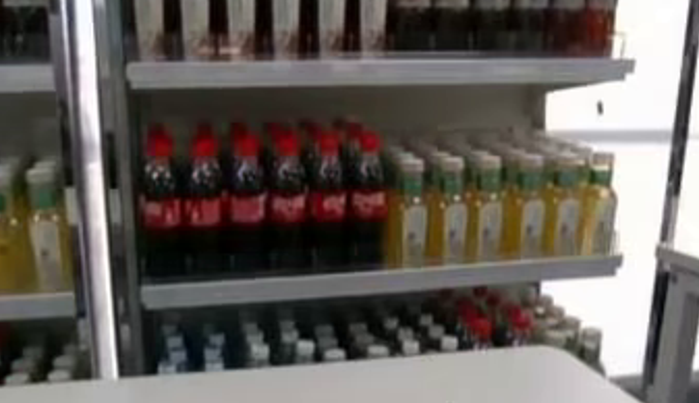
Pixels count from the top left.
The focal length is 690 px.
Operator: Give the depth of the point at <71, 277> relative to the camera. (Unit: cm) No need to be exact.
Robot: about 108 cm
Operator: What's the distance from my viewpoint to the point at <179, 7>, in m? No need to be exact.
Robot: about 1.12 m
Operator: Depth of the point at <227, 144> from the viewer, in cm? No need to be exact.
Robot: about 135 cm
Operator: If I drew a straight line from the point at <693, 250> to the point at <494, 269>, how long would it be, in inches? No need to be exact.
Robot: about 12 in
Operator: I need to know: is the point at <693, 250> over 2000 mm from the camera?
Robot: no
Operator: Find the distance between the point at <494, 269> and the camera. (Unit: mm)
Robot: about 1246 mm
